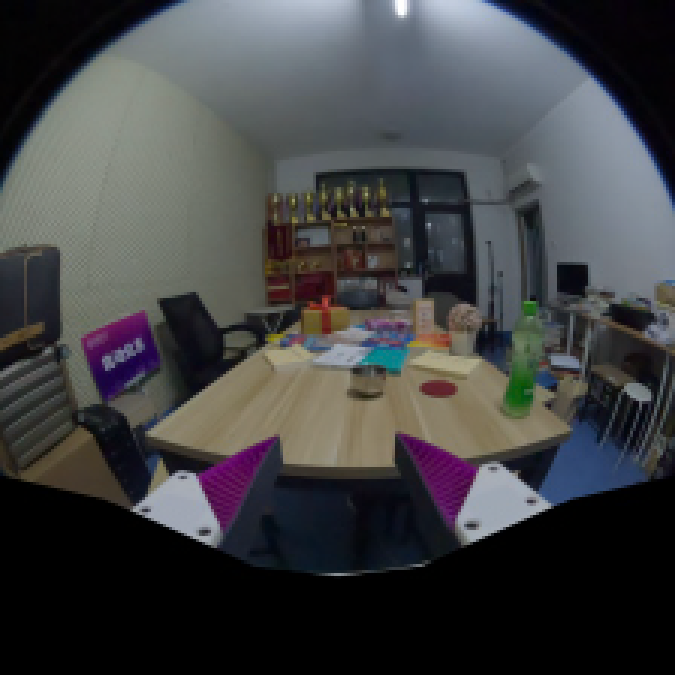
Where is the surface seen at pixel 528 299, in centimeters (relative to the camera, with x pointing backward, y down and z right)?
(-330.1, -56.7, 297.1)

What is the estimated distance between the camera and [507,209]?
3.115m

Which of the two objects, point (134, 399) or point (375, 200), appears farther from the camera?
point (375, 200)

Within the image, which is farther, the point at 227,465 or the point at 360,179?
the point at 360,179

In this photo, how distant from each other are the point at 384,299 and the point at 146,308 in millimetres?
2649

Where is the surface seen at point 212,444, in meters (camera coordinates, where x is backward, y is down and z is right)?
(-0.376, 0.181, -0.212)

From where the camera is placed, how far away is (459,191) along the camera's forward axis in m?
3.203

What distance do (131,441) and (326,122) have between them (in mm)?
3477

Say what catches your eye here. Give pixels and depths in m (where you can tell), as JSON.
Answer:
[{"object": "long wooden table", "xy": [317, 429], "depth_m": 0.438}, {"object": "monitor", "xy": [574, 287]}, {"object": "green bottle", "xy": [525, 363], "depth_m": 0.369}, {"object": "purple sign", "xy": [122, 357], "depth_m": 1.160}, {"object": "small dark cup", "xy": [369, 381], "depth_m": 0.542}]

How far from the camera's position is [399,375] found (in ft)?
2.267

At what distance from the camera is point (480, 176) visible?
10.014ft

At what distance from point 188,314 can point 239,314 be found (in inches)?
52.15

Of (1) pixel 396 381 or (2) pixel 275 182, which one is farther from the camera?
(2) pixel 275 182

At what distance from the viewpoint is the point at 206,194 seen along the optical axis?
201.0 cm

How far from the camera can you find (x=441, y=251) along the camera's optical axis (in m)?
3.465

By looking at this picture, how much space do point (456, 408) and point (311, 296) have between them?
10.547ft

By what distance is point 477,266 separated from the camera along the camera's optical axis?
340.9 centimetres

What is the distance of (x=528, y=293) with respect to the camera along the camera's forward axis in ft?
10.724
